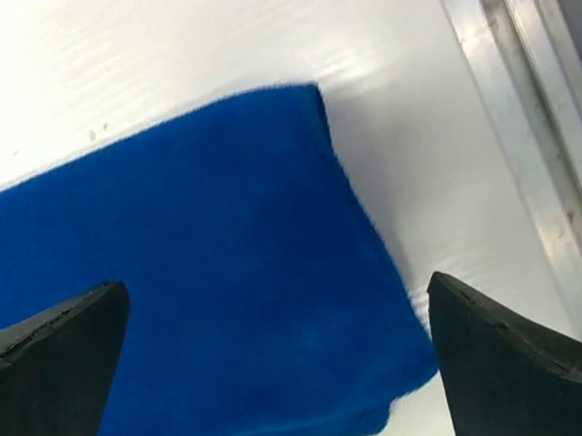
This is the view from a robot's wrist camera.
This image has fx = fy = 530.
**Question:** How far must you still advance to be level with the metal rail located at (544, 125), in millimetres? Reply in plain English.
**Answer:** Moving straight along its axis, the tool tip reaches the level of the metal rail located at (544, 125) after 81 millimetres.

